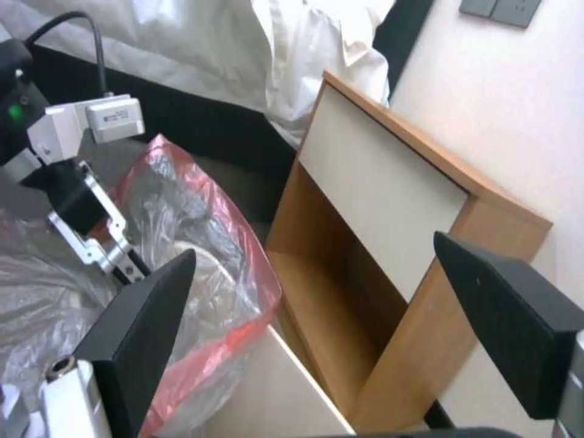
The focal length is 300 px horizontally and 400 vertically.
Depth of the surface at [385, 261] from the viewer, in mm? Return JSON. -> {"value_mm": 488}
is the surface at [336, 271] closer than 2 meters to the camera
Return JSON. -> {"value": true}
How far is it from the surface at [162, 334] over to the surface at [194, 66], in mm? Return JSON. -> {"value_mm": 535}
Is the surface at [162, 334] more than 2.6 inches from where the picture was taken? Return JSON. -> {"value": true}
